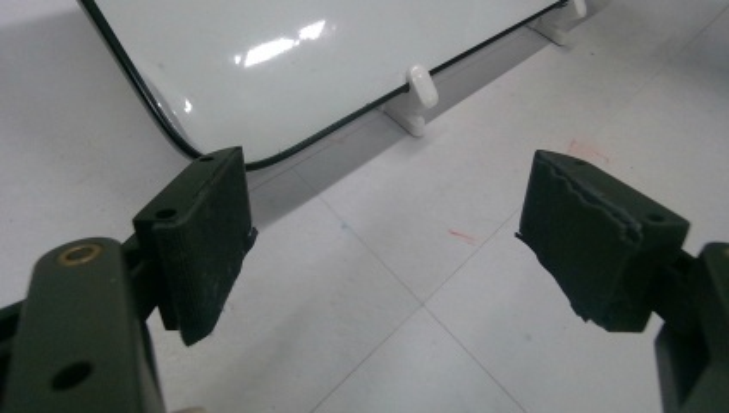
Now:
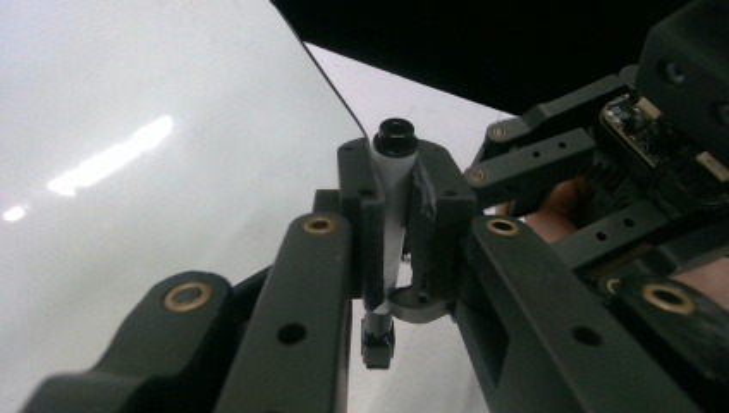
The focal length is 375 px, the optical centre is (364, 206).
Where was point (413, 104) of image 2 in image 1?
out of view
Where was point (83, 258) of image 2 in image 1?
out of view
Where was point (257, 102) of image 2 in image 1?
out of view
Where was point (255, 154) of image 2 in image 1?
out of view
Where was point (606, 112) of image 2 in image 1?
out of view
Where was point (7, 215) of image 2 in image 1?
out of view
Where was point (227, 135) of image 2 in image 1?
out of view
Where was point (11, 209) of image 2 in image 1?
out of view
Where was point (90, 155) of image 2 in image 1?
out of view
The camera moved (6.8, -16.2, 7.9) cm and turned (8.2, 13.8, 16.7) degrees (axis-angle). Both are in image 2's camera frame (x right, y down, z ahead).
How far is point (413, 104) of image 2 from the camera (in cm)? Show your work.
In image 1: out of view, so can't triangulate
Depth by eye ≈ 44.3 cm
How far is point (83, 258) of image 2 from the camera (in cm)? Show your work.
In image 1: out of view, so can't triangulate
Depth by eye ≈ 15.2 cm
